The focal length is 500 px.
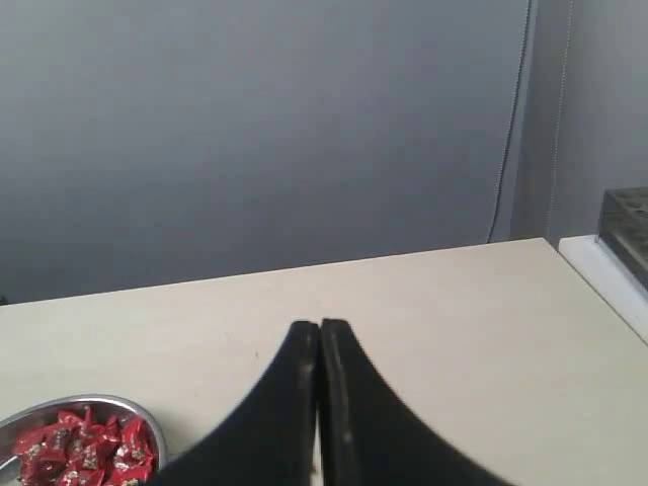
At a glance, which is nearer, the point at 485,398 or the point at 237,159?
the point at 485,398

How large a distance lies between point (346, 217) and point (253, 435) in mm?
965

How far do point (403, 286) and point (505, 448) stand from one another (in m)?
0.263

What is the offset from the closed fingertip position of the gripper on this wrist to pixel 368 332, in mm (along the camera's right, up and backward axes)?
(57, -106, -502)

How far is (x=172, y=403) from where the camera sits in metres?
0.557

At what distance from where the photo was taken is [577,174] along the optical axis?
85.4cm

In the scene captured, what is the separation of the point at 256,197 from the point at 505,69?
1.722ft

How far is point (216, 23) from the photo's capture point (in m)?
0.848

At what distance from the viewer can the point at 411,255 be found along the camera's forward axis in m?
0.757

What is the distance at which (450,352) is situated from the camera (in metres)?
0.581

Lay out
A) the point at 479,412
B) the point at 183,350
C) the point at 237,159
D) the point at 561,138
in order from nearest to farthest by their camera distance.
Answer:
the point at 479,412
the point at 183,350
the point at 561,138
the point at 237,159

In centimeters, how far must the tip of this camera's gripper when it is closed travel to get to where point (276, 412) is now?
4.4

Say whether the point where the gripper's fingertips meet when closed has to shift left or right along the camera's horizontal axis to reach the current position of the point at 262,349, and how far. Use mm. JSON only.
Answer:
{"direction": "left", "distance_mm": 73}

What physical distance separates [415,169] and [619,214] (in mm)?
399

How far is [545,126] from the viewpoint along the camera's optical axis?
91.6 centimetres

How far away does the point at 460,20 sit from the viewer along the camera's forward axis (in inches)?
33.80

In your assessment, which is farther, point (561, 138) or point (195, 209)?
point (195, 209)

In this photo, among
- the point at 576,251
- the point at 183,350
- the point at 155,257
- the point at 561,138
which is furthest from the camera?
the point at 155,257

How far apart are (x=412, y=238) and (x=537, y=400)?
1.884 ft

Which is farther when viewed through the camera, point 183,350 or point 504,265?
point 504,265

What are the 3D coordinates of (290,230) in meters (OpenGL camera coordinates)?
(-0.068, -0.018, -1.050)

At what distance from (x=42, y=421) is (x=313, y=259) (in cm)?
64.5

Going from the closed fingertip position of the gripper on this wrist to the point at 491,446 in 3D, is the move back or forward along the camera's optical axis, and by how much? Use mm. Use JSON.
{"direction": "forward", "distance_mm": 355}

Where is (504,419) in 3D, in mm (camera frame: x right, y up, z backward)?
(180, -196, -498)

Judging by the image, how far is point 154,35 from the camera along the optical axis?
856mm

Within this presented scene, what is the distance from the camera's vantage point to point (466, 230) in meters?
1.065

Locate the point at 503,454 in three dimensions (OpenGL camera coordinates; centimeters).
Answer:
(16.8, -21.5, -46.6)
